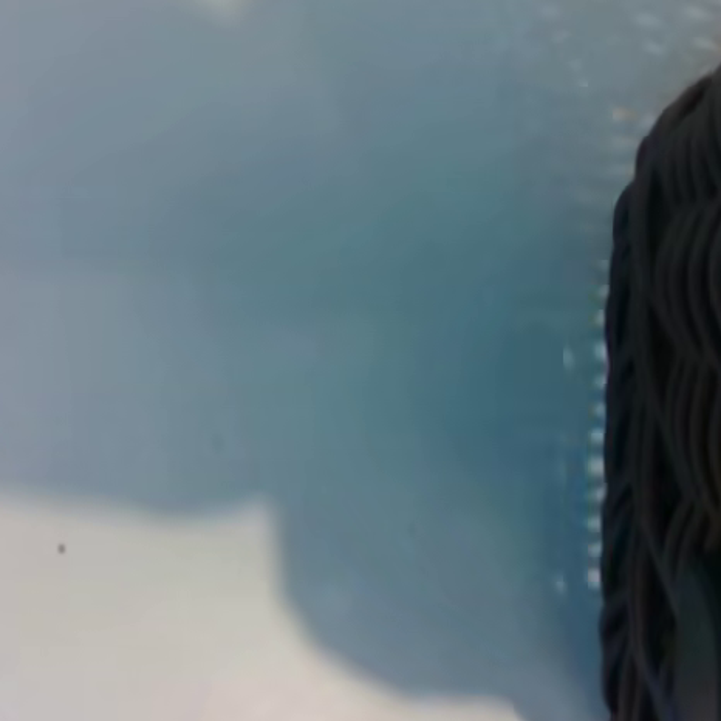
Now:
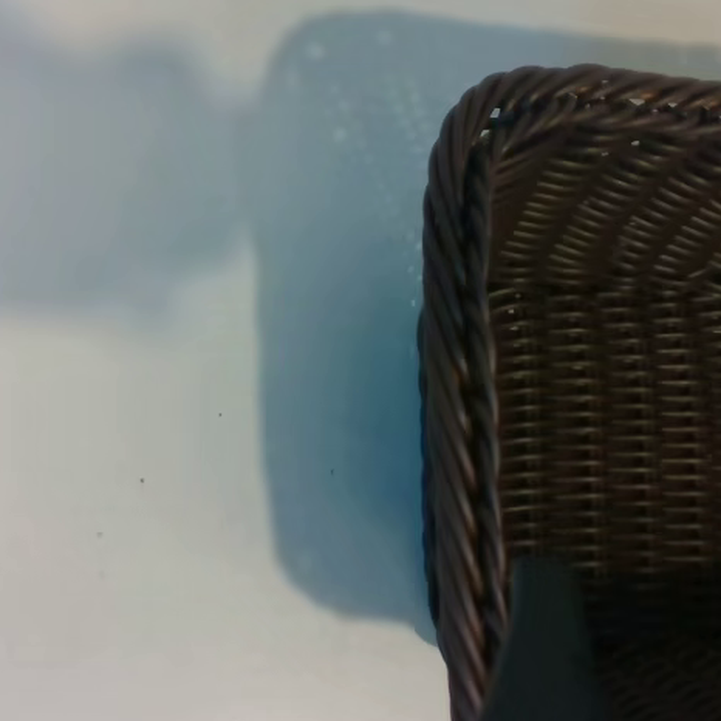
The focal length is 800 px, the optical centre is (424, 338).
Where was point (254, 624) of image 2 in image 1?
out of view
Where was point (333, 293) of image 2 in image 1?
[432, 191]
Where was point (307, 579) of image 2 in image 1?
[387, 683]
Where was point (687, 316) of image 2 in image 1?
out of view
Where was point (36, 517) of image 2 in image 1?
out of view
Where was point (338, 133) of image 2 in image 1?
out of view
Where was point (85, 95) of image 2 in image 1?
out of view
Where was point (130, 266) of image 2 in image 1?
[66, 134]
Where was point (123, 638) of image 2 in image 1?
out of view
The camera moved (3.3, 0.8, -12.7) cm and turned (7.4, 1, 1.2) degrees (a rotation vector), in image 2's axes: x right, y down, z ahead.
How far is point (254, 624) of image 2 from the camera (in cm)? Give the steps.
Match in image 1: out of view, so can't triangulate
Depth ≈ 27.5 cm
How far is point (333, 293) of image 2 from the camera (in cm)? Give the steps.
Match in image 1: (432, 191)
Lens distortion: small
With the camera's turn undone = (432, 191) rotated by (-7.4, -1, -1.2) degrees = (416, 296)
Parallax in x = 416 − 333 = 83 px
Pixels from centre = 416 − 424 = -8 px
Depth = (focal length × move right − pixels from centre × move ahead) / parallax = (800 × 3.3 − (-8) × (-12.7)) / 83 = (2640 − 101.6) / 83 = 2538.4 / 83 = 30.6 cm
